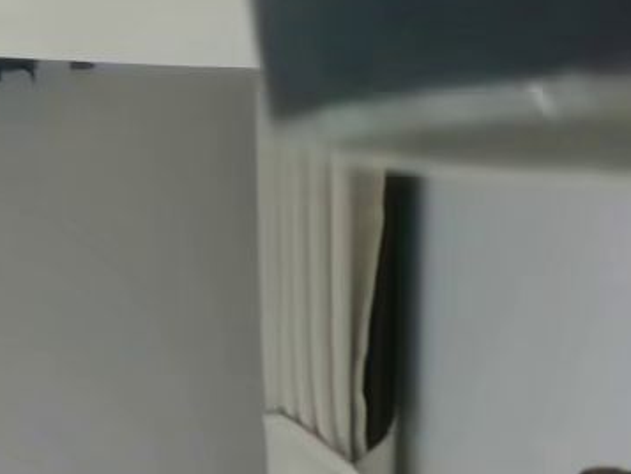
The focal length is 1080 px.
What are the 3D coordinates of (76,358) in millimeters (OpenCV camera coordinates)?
(-310, 157, 1389)

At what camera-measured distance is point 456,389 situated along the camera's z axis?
1001 mm

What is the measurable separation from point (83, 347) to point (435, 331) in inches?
21.14

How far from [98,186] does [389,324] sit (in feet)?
1.502

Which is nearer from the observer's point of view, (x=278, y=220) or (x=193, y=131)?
(x=278, y=220)

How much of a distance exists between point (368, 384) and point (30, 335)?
48.2 cm

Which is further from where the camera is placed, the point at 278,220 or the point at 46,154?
the point at 46,154

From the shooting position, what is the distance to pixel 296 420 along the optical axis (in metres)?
1.201

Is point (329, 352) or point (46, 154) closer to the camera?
point (329, 352)

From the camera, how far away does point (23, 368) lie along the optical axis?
1.380m

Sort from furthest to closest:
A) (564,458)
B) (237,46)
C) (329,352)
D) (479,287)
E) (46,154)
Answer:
(46,154)
(329,352)
(479,287)
(564,458)
(237,46)

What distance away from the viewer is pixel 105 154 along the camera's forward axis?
4.599ft

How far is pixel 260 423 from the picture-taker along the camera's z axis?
1418 millimetres

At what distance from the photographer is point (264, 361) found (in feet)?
4.113

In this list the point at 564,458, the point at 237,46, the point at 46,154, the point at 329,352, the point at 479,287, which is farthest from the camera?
the point at 46,154

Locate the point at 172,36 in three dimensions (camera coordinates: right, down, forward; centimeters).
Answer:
(-7.2, -10.0, 54.7)

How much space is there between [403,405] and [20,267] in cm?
54.1

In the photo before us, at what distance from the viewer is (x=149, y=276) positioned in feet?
4.607

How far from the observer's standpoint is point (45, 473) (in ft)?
4.522

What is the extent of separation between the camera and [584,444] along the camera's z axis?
74.3cm

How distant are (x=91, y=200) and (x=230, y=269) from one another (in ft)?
0.662

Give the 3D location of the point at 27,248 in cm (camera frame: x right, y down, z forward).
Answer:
(-37.1, 1.5, 138.6)

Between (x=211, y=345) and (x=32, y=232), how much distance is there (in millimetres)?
273
